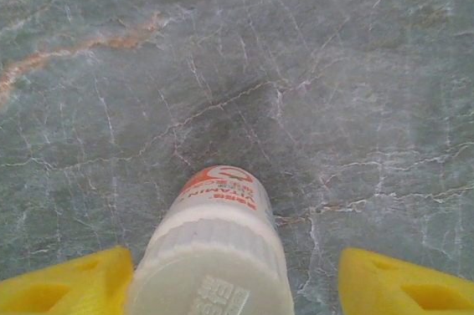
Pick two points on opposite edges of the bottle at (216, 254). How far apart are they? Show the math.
Physical span ≈ 3.7 cm
Endpoints: (145, 254), (283, 254)
Span in the image = 283 - 145 = 138 px
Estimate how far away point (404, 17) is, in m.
0.145
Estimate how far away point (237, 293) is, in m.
0.073
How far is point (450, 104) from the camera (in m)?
0.149
